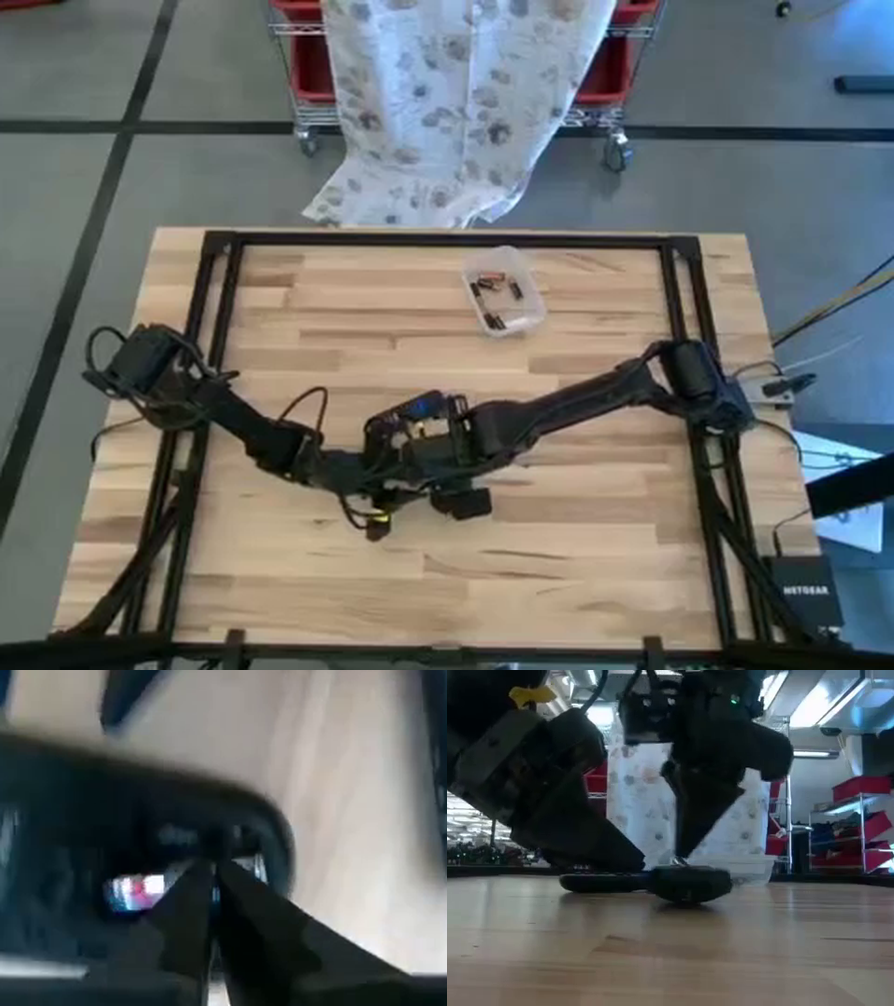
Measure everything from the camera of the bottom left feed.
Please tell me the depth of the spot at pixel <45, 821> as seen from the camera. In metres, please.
Depth: 0.114 m.
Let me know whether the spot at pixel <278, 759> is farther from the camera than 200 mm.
No
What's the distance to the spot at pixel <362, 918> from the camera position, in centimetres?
Somewhere near 17.8 cm.
